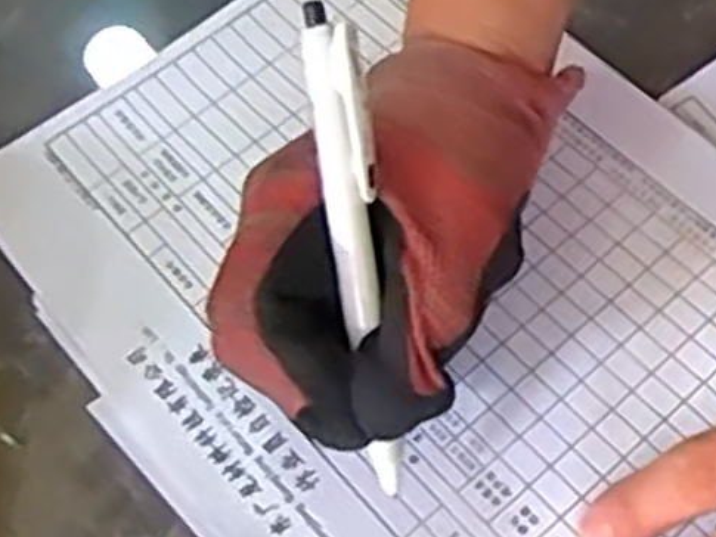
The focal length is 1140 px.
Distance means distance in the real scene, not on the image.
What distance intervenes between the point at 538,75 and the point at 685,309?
8.7 centimetres

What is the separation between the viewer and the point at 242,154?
0.408 m

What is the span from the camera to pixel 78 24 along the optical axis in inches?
18.25

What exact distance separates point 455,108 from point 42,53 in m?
0.209

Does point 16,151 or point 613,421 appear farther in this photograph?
point 16,151

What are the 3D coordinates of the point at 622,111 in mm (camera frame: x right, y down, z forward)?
(95, -57, 403)

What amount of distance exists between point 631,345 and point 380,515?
0.305 feet

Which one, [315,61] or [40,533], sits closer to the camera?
[315,61]

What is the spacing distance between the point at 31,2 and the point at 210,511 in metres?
0.239

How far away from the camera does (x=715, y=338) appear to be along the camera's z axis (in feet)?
1.139

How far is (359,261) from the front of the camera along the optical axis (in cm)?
30.2

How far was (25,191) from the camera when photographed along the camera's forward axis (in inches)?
16.35

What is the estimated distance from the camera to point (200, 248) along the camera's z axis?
0.393m

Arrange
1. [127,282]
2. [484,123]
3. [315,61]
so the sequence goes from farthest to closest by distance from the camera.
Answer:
[127,282] → [484,123] → [315,61]

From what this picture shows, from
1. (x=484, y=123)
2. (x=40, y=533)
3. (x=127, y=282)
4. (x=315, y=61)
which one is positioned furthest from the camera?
(x=127, y=282)

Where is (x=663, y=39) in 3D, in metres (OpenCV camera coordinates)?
(0.114, -0.086, 0.416)

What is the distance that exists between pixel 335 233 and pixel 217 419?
0.292 feet

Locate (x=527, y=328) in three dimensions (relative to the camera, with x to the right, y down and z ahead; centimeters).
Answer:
(5.4, 1.9, 35.9)

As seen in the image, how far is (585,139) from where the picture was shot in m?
0.389

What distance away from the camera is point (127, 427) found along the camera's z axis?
0.366m

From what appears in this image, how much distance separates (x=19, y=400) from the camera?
377 millimetres

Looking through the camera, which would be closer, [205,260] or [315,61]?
[315,61]

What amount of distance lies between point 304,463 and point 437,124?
11.1 centimetres
